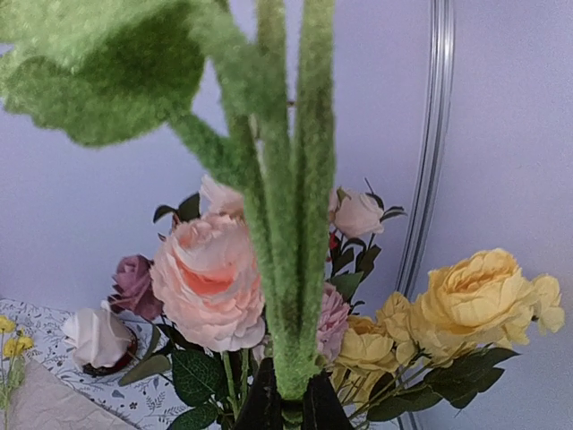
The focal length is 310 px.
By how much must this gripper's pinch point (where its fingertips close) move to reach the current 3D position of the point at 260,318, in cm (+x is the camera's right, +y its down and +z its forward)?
(-1.5, -0.1, 5.1)

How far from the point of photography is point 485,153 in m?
0.336

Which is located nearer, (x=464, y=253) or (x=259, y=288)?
(x=259, y=288)

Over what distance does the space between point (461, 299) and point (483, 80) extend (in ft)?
1.123

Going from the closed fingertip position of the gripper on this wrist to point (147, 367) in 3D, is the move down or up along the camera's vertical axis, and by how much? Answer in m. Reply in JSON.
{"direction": "down", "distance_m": 0.044}

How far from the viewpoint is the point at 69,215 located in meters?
0.537

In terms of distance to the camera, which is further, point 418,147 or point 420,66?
point 418,147

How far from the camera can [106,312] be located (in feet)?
0.497

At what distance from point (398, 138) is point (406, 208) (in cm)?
13.3

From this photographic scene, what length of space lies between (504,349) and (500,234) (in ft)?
0.654

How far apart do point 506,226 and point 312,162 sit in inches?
14.27

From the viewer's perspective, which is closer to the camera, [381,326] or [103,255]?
[381,326]

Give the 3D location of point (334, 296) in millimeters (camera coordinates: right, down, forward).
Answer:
(30, 53, 189)

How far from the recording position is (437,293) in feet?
0.455

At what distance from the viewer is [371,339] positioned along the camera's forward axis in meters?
0.200

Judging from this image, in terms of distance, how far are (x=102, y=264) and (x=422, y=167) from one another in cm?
68.4

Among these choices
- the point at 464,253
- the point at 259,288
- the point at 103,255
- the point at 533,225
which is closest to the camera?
the point at 259,288

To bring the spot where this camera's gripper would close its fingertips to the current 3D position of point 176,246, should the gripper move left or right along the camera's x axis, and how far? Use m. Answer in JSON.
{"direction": "left", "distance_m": 0.054}

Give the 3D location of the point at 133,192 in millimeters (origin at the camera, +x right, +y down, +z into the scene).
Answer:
(-289, -40, 521)

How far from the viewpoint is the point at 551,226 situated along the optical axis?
0.221m

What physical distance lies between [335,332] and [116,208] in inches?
20.10

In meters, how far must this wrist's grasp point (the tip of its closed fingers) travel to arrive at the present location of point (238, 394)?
0.127

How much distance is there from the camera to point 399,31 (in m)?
0.410

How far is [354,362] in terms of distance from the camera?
203 millimetres

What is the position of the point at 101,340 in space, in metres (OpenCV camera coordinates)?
(-0.106, 0.072, 0.140)

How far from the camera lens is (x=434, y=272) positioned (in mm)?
150

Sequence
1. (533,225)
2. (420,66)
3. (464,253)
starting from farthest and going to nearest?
(420,66), (464,253), (533,225)
